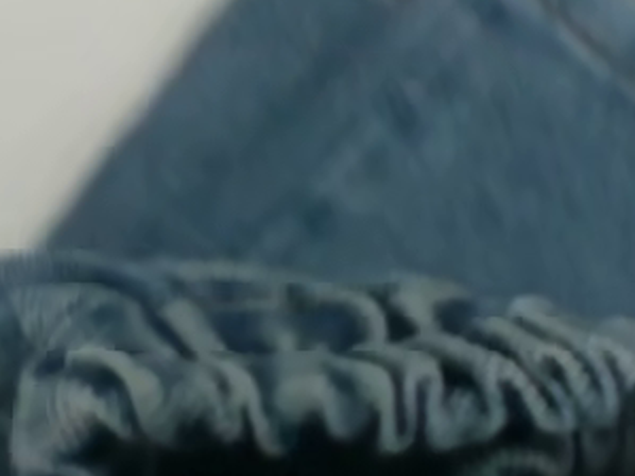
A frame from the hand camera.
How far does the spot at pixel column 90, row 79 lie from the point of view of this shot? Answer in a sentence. The spot at pixel column 90, row 79 appears at a camera distance of 273 millimetres.
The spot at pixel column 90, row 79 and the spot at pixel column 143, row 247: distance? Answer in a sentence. The direct distance between the spot at pixel column 90, row 79 and the spot at pixel column 143, row 247 works out to 38 millimetres.
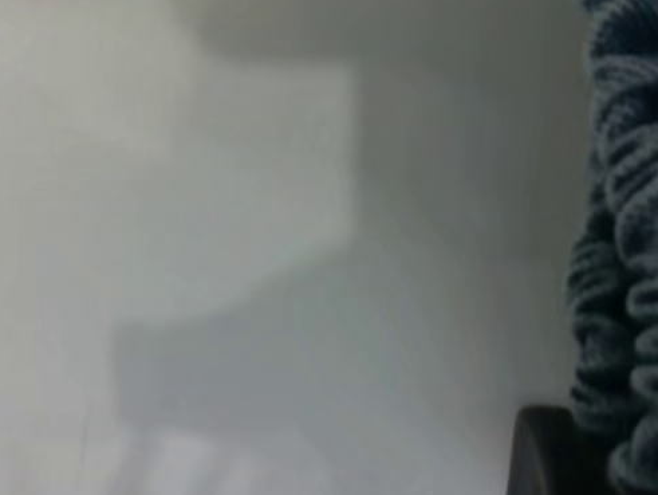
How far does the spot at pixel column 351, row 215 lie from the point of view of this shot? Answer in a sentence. The spot at pixel column 351, row 215 appears at a camera distance of 163 millimetres.
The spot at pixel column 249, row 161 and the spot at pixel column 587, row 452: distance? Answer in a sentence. The direct distance between the spot at pixel column 249, row 161 and the spot at pixel column 587, row 452 works out to 83 millimetres.
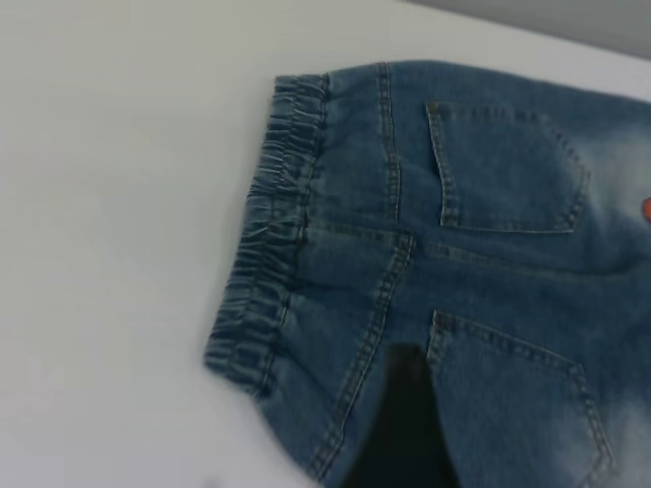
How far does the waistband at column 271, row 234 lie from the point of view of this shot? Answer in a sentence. The waistband at column 271, row 234 appears at a camera distance of 426 millimetres.
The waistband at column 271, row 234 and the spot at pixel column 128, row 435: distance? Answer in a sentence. The direct distance between the waistband at column 271, row 234 and the spot at pixel column 128, row 435 works out to 154 millimetres.
